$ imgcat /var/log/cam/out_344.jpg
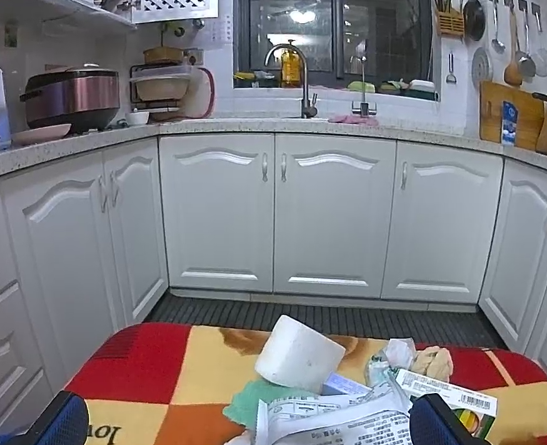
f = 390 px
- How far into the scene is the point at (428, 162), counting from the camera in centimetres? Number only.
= 138.5
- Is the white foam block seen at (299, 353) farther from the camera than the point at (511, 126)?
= no
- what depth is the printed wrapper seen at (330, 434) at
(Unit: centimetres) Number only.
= 23.6
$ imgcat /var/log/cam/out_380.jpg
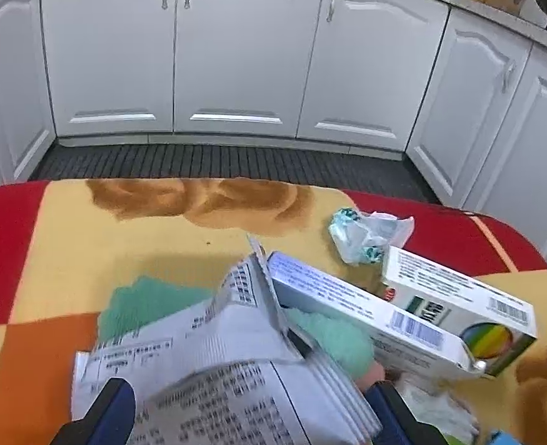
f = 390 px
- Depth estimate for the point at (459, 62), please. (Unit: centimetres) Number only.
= 113.4
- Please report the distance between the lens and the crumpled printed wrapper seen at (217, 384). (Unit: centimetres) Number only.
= 10.9
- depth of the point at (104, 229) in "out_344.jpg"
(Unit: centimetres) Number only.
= 104.7
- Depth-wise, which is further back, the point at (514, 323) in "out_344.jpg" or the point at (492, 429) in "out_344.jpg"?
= point at (514, 323) in "out_344.jpg"
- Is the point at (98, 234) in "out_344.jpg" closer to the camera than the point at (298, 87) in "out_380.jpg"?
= yes
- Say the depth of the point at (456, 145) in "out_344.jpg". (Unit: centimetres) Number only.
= 134.6
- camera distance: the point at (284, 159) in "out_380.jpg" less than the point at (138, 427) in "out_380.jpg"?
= no
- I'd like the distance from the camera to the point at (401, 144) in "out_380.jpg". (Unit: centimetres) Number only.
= 150.3
